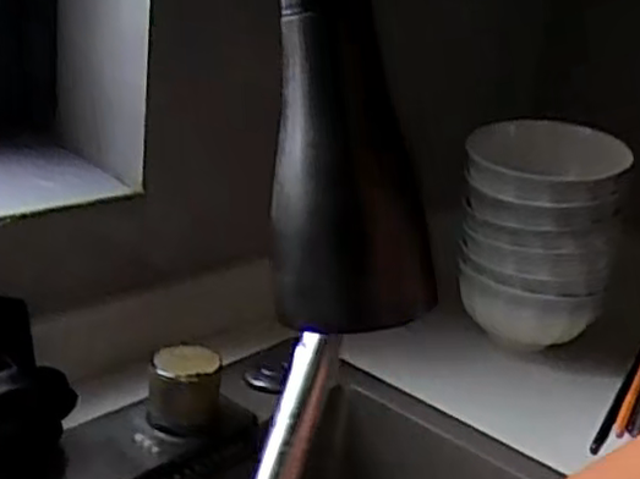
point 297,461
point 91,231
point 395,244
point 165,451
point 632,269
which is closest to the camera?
point 395,244

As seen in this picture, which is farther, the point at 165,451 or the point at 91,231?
the point at 91,231

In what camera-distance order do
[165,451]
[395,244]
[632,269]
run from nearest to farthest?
[395,244] < [165,451] < [632,269]

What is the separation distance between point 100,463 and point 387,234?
12.89 inches

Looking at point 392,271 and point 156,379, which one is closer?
point 392,271

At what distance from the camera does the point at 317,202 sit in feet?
0.797

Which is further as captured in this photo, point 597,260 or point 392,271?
point 597,260

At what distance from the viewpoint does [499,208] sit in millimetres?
625

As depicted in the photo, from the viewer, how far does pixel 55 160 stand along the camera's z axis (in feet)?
1.997

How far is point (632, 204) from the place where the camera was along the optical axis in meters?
0.878

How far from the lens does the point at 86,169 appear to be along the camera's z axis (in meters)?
0.606

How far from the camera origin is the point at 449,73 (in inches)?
26.87

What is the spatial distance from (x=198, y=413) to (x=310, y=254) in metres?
0.321

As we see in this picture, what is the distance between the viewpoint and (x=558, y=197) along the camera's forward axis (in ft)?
2.001

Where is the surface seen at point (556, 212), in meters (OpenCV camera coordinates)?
(0.177, -0.021, 0.616)

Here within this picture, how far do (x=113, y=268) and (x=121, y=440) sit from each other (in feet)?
0.559

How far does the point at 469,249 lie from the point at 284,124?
426 mm

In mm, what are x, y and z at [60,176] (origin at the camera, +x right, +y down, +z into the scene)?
(-181, -44, 579)

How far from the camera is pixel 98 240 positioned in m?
0.631

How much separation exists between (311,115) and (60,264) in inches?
17.36

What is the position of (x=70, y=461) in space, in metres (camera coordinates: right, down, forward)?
(-0.153, 0.136, 0.508)

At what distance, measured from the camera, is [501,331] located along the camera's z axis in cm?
67.7

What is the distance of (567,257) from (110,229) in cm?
35.0
